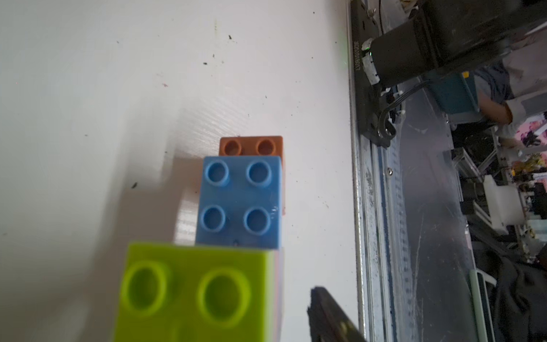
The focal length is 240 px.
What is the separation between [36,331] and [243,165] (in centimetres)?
9.0

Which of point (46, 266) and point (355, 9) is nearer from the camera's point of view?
point (46, 266)

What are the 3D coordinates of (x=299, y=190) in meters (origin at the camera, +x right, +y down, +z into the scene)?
(0.019, 0.014, 0.197)

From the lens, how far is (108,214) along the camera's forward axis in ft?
0.311

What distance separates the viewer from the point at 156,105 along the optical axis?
11.6cm

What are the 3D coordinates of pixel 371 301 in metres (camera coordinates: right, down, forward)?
(0.092, 0.118, 0.254)

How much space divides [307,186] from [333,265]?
0.068 meters

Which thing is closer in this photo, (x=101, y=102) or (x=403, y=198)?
(x=101, y=102)

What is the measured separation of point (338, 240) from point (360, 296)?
5.7 cm

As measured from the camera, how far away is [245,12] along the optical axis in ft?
0.585

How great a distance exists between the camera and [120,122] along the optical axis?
0.102 metres

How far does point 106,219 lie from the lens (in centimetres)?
9.4

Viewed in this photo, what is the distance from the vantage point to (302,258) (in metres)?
0.188

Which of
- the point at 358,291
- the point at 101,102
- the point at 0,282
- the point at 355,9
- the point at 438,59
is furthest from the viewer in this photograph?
the point at 355,9

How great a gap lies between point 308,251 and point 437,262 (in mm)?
336

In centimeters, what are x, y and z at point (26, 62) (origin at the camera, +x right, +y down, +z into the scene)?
(-9.4, -3.9, 8.0)

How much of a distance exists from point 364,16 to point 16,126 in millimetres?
401

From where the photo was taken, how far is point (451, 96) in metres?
0.647

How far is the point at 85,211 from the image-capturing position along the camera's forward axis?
8.9 cm

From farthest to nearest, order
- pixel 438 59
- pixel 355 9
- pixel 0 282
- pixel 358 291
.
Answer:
1. pixel 355 9
2. pixel 438 59
3. pixel 358 291
4. pixel 0 282

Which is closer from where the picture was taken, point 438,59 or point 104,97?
point 104,97

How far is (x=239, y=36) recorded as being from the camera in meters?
0.170
